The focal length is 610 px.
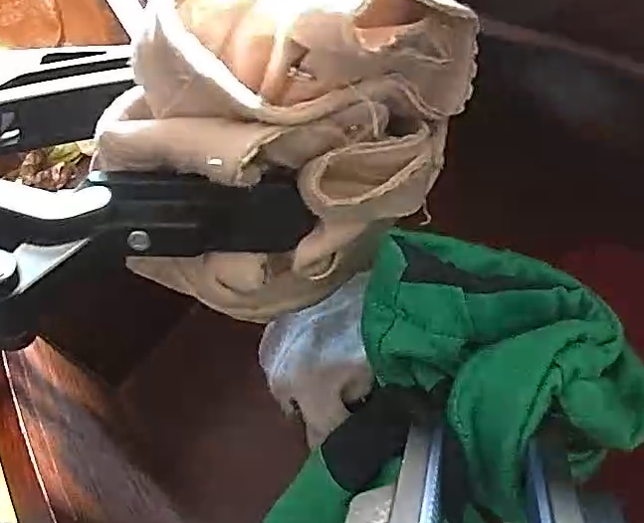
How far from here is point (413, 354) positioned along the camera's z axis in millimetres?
118

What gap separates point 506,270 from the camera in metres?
0.12

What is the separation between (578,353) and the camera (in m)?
0.11

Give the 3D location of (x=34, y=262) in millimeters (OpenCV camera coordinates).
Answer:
(-63, 0, 125)

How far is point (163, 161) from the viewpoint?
13.3 cm

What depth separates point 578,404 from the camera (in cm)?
10.5

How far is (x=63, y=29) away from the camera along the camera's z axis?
177.1cm

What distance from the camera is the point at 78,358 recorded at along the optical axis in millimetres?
257

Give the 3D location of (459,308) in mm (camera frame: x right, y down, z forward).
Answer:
(27, 9, 118)

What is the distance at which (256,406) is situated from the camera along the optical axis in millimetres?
231

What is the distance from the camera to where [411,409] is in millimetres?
116

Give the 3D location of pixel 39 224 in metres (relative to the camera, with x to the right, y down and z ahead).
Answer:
(-0.062, -0.008, 0.124)
